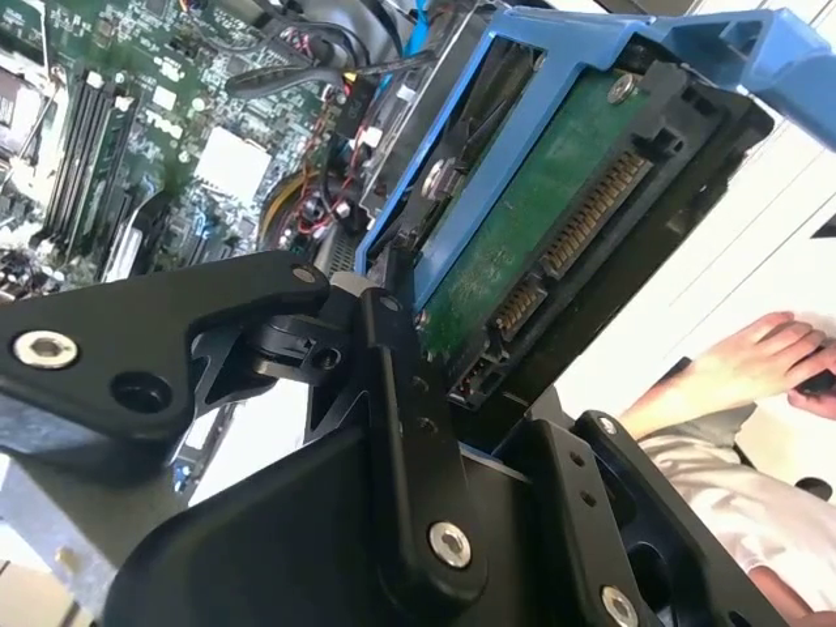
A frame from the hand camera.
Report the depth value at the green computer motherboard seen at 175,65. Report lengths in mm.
~356 mm

